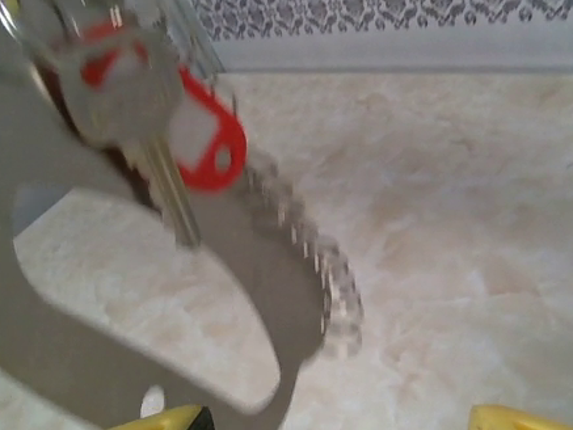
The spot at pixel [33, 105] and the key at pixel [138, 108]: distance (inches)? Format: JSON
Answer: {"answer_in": 0.7}
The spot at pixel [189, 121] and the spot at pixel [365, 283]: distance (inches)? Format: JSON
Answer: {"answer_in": 11.1}
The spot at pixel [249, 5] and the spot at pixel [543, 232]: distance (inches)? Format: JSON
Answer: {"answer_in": 22.1}
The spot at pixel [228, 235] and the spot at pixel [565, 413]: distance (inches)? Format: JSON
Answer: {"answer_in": 8.6}
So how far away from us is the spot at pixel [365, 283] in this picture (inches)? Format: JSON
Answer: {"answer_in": 15.0}
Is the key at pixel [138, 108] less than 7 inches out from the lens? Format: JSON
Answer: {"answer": true}
